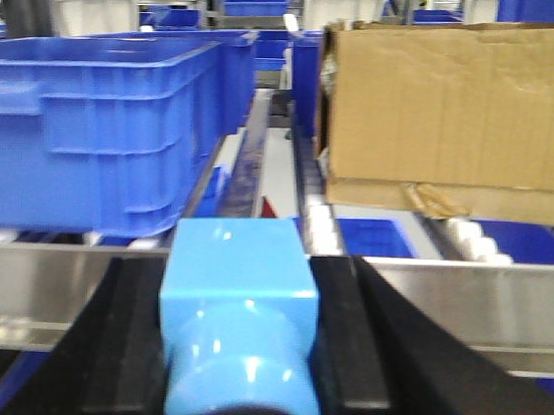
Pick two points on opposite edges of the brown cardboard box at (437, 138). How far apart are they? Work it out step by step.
Actual size ~ 19.4 cm
Edges: (437, 26), (437, 216)
Size in pixels = 216 - 26 = 190 px
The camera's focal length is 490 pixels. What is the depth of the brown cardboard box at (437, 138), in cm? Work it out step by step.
Distance from the camera = focal length * actual size / size in pixels = 490 * 19.4 / 190 = 50.0 cm
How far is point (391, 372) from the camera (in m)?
0.081
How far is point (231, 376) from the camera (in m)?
0.080
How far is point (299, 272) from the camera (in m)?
0.098
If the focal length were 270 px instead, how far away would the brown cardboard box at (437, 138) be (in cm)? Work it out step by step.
Distance from the camera = focal length * actual size / size in pixels = 270 * 19.4 / 190 = 27.6 cm
